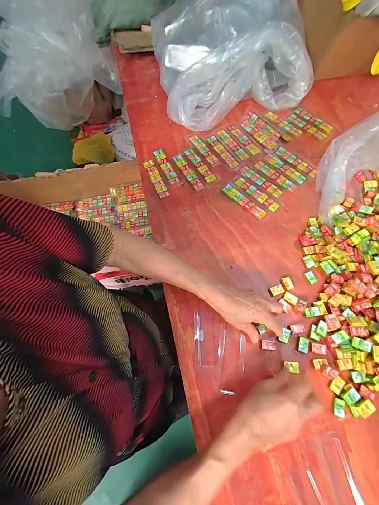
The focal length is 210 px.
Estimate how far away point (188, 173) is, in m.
0.519
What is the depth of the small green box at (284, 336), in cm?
38.2
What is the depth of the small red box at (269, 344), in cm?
37.6
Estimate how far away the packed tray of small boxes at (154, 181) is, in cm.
51.3
